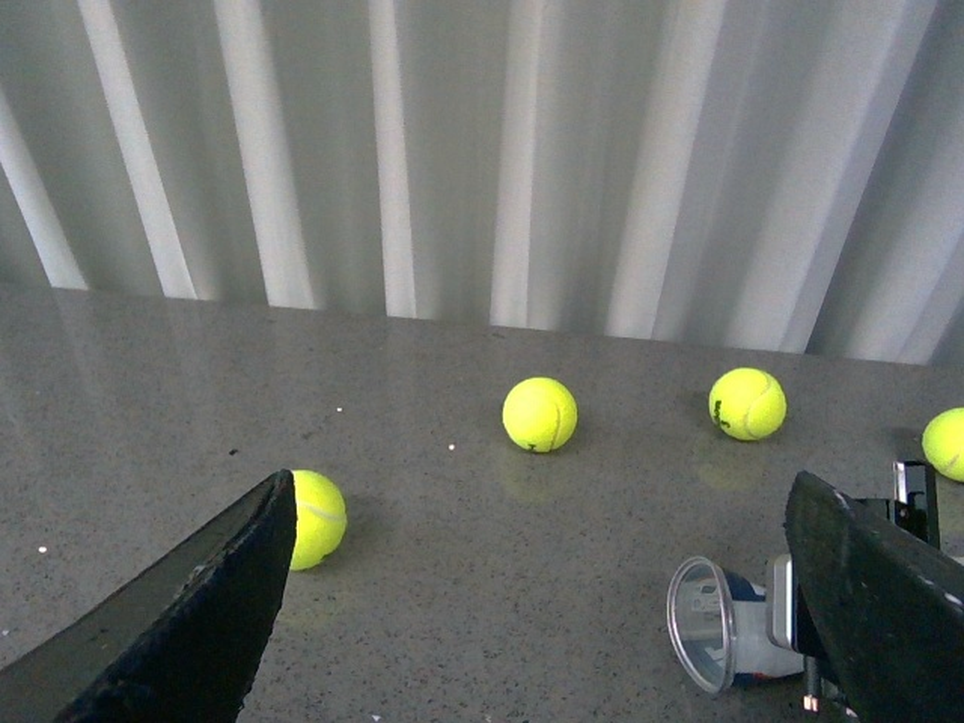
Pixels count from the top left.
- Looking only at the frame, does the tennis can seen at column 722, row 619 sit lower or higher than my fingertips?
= lower
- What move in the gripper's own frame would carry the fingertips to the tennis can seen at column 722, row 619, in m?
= right: 0.125; down: 0.217; forward: 0.140
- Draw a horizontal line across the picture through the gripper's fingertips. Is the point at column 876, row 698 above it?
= no
